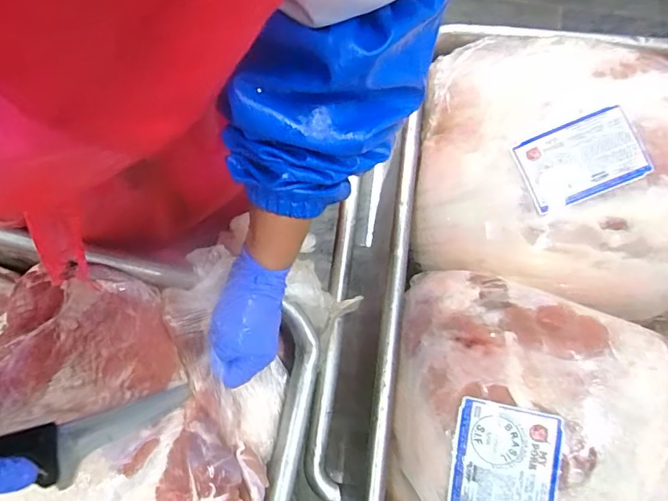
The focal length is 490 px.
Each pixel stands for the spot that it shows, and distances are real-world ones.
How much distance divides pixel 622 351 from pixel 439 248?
200mm

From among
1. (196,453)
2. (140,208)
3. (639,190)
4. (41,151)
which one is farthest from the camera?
(639,190)

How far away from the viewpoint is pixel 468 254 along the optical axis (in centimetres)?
56.5

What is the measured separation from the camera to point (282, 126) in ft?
1.038

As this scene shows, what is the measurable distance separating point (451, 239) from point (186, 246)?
0.297 metres

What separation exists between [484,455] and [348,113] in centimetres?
30.5

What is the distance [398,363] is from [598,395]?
6.72 inches

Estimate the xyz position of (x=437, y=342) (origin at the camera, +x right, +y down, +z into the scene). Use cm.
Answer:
(9.4, 8.9, 47.8)

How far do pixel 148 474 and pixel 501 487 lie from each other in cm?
28.9

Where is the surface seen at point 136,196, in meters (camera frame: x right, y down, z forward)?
(-0.164, -0.045, 0.386)

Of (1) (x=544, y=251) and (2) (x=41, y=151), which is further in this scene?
(1) (x=544, y=251)

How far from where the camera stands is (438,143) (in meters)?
0.583

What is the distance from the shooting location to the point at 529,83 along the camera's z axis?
0.565 meters

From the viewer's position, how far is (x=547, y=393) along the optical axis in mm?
430

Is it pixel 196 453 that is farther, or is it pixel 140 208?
pixel 140 208

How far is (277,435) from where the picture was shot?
1.396 ft

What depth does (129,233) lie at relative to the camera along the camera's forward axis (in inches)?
17.58

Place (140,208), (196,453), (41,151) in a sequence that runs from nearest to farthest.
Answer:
1. (41,151)
2. (196,453)
3. (140,208)

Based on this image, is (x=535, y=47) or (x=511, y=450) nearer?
(x=511, y=450)

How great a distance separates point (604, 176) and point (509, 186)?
0.085 meters

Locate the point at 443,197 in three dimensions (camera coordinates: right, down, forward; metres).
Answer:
(0.117, -0.058, 0.576)

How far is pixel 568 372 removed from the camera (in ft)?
1.434

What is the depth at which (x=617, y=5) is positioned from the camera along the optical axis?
62.39 inches
